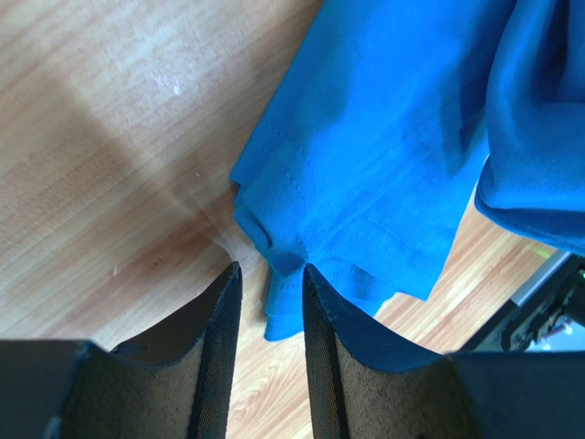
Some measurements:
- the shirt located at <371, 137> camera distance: 6 inches.
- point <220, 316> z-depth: 4 inches.
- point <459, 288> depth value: 11 inches.
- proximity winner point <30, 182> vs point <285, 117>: Point <30, 182>.
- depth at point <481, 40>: 6 inches.
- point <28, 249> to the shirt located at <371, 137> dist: 4 inches.
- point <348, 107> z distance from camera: 5 inches.
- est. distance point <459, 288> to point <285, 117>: 8 inches.
